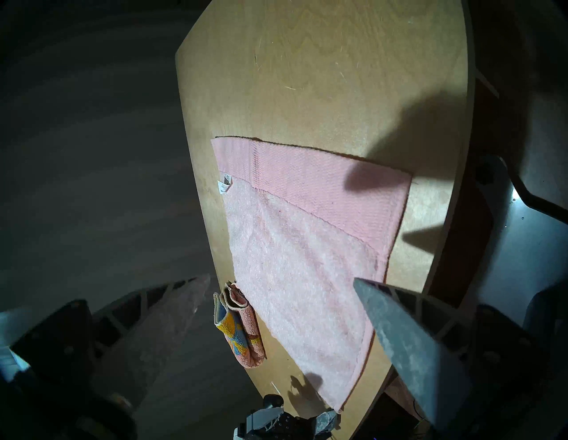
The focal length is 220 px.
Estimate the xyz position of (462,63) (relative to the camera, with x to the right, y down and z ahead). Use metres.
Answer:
(0.086, -0.073, 0.078)

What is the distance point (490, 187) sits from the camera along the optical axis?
51.1 cm

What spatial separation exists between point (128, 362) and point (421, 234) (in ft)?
0.499

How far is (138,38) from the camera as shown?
717 mm

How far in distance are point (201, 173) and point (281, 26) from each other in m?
0.401

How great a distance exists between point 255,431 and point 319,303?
22.4 centimetres

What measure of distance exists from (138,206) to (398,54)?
1.157m

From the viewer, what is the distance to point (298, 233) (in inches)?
8.94

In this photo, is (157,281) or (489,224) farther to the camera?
(157,281)

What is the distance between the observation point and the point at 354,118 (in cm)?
14.0

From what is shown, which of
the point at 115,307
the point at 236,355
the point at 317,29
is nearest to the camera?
the point at 115,307

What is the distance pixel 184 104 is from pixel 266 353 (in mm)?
631

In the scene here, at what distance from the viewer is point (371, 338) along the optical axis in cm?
18.1

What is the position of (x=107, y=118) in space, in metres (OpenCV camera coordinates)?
(-0.726, -0.420, 0.779)

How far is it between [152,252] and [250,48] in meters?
1.157

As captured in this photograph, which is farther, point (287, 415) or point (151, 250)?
point (151, 250)

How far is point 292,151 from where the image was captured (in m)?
0.202

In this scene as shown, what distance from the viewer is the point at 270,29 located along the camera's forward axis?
0.581 ft

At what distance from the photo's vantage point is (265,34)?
18.6 centimetres

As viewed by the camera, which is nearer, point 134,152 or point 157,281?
point 134,152

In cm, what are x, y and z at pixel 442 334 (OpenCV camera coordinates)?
(5.0, 3.6, 5.8)

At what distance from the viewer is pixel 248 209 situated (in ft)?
1.040

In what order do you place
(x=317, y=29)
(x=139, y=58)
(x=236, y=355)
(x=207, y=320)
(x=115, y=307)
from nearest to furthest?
(x=115, y=307), (x=317, y=29), (x=236, y=355), (x=139, y=58), (x=207, y=320)
